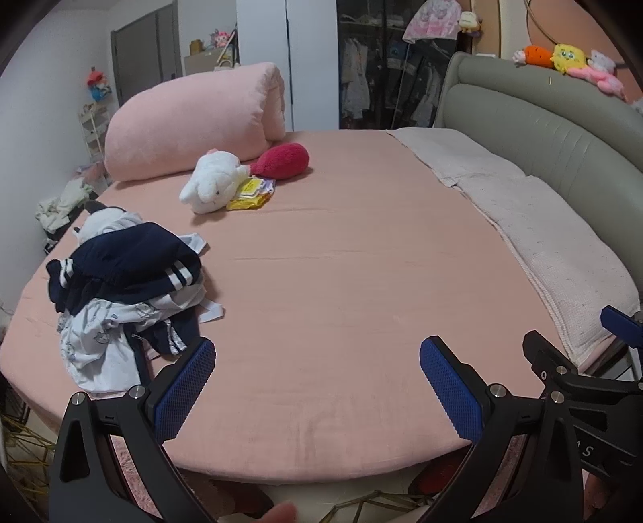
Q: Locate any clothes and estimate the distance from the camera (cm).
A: (124, 290), 28.6 centimeters
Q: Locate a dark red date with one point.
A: I don't see a dark red date.
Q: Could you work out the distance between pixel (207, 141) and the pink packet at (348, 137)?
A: I can't see the pink packet here.
